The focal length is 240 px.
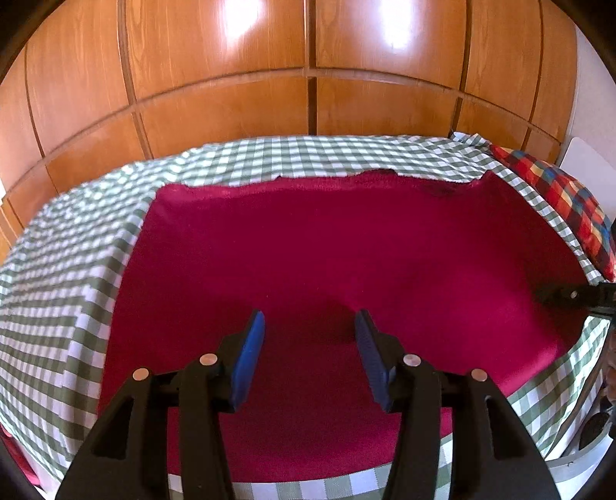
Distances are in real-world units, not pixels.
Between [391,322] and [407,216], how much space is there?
0.10 m

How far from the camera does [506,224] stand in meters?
0.19

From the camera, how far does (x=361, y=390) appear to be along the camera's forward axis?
0.11 m

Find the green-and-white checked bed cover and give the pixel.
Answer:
[69, 277]

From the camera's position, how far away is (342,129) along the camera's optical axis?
471 millimetres

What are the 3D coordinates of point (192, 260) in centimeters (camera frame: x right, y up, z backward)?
(-8.8, -0.1, -16.5)

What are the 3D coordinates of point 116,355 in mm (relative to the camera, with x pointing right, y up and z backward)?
(-127, -65, -109)

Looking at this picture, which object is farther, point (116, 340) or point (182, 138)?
point (182, 138)

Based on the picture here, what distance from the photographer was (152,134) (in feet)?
1.28

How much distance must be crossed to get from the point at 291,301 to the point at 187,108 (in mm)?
475

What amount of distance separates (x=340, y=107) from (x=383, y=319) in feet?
1.53

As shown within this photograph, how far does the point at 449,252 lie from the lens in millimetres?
172

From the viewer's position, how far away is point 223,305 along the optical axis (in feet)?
0.47

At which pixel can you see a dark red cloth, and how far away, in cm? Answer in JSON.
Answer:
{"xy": [327, 262], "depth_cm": 16.5}

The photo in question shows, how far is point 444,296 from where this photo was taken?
145 mm

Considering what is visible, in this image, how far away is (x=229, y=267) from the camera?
16.3cm

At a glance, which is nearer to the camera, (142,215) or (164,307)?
(164,307)

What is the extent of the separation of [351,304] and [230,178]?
9.98 inches

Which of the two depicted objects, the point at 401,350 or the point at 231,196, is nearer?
the point at 401,350

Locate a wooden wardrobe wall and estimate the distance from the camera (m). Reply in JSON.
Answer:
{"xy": [308, 77], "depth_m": 0.376}

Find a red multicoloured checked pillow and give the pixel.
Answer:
(569, 200)
